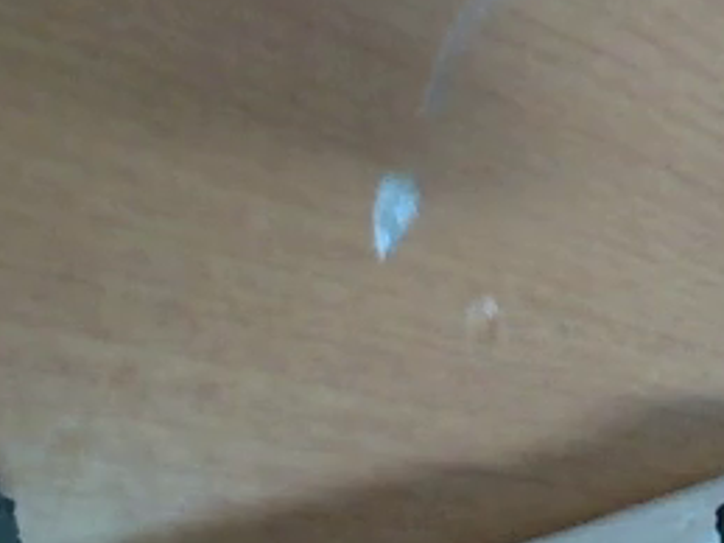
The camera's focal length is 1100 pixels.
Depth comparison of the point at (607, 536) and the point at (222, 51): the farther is the point at (607, 536).
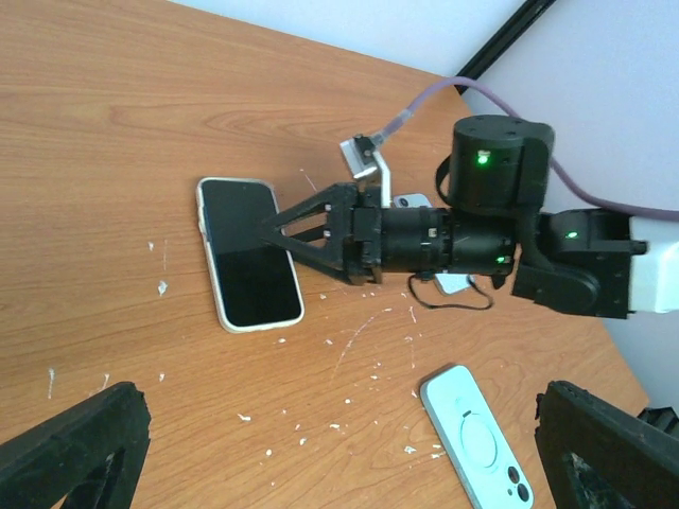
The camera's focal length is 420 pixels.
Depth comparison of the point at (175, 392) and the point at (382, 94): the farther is the point at (382, 94).
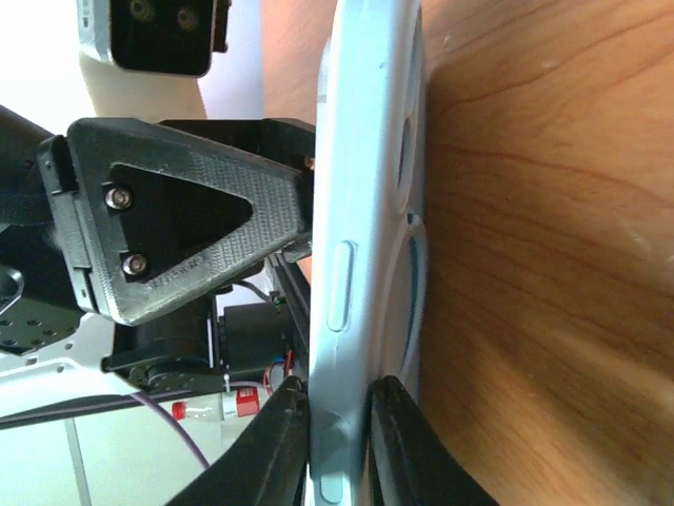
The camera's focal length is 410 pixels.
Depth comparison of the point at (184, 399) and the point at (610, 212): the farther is the point at (184, 399).
